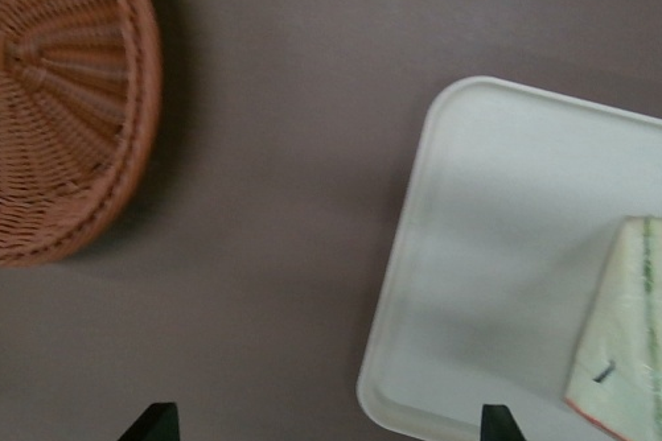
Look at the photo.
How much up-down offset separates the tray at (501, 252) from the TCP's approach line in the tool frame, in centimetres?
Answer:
up by 1.6 centimeters
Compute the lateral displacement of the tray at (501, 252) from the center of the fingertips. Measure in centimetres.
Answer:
right by 10.1 centimeters
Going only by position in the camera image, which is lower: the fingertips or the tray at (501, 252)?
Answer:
the fingertips
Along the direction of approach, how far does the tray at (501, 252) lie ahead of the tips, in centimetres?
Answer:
19.1 centimeters
